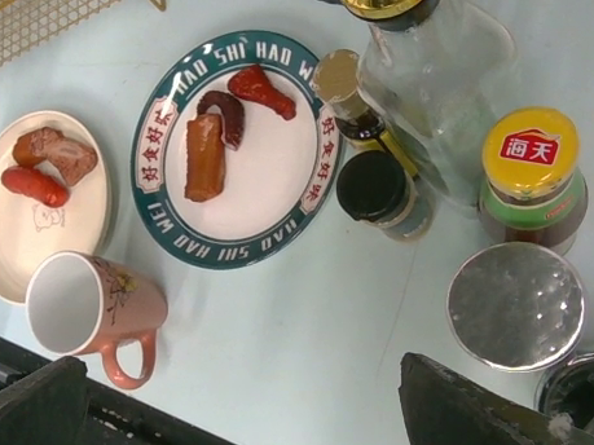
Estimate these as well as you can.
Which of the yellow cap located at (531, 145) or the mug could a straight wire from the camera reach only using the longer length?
the mug

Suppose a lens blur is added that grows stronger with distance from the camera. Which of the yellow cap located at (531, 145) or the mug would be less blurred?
the yellow cap

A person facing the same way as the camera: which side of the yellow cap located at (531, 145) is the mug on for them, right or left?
left

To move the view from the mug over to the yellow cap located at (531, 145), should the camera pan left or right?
right

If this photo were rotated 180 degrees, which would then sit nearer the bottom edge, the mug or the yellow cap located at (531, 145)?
the yellow cap

